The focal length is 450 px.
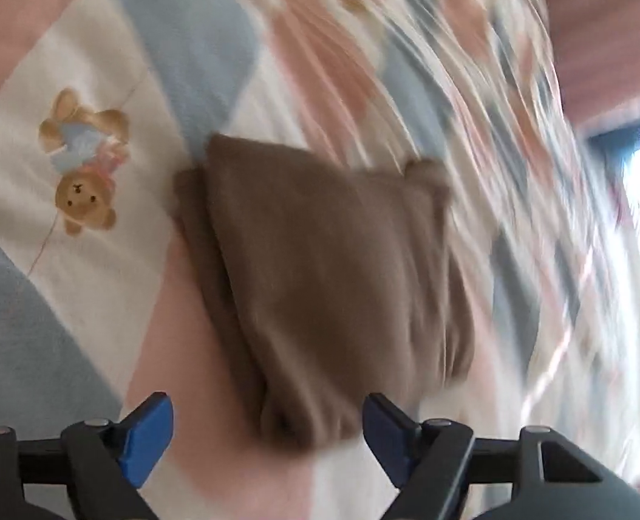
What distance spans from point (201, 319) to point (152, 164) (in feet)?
0.28

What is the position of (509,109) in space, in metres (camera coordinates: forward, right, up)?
(0.721, 0.336, 0.267)

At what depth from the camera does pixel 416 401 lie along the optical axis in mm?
305

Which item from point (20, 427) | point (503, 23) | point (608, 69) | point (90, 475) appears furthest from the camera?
point (608, 69)

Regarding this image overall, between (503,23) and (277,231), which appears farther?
(503,23)

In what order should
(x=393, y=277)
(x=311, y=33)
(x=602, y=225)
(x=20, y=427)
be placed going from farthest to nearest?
(x=602, y=225) > (x=311, y=33) > (x=393, y=277) > (x=20, y=427)

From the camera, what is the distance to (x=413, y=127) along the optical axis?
0.44 m

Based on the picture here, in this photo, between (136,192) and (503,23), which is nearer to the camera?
(136,192)

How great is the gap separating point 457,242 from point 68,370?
400 mm

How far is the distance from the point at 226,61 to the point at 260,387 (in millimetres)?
205

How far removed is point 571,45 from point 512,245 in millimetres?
1432

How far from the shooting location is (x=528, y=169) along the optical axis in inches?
27.43

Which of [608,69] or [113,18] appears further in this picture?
[608,69]

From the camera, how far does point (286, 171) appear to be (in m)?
0.25

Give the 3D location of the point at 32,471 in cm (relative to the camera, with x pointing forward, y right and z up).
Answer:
(7.3, -5.9, -4.4)

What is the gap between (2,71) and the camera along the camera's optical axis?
0.17 m

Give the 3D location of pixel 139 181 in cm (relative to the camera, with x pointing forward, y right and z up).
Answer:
(21.7, -9.1, 4.1)

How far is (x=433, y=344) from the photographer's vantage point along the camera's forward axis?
0.31m

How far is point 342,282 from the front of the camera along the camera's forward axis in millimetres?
248

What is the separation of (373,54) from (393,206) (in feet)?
0.65

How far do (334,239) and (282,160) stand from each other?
5.3 centimetres

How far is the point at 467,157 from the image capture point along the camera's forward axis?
510 mm

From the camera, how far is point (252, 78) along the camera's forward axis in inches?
11.63
